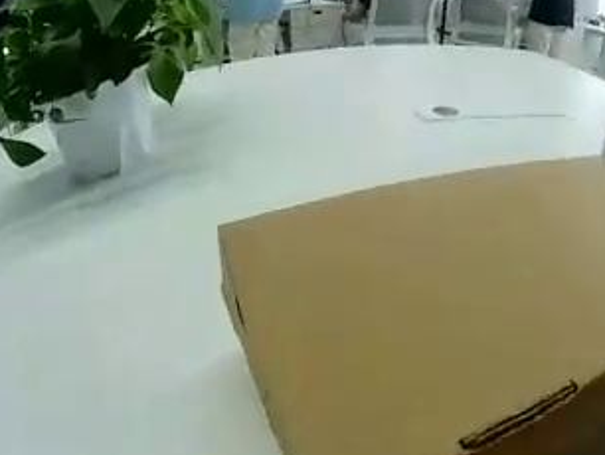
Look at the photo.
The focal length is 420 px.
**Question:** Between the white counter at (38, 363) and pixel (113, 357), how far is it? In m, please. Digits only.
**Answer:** 0.077

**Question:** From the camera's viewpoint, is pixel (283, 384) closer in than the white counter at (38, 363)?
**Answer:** yes

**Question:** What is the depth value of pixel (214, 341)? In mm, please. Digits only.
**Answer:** 269

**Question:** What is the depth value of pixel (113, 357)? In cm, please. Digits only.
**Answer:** 26.7

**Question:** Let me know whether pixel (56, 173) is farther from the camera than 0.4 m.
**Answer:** yes

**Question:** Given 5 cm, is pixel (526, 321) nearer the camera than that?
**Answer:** no

